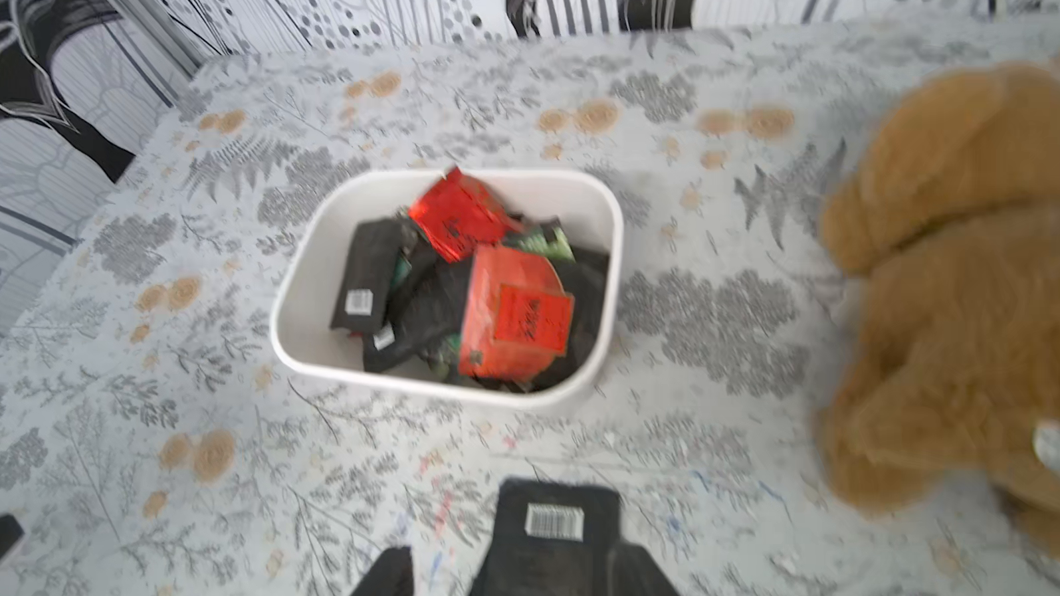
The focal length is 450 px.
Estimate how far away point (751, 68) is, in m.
0.403
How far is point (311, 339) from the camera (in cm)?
34.9
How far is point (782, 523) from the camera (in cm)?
25.5
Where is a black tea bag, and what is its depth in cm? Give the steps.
Location: (379, 236)
Edges: (356, 331), (380, 220)
Size in pixels = sqrt((380 - 356)^2 + (331 - 220)^2) = 114 px
Physical size ≈ 8.6 cm
Distance from the camera = focal length * physical size / size in pixels = 450 * 8.6 / 114 = 33.9 cm
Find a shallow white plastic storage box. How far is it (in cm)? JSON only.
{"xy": [565, 195], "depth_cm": 32.6}
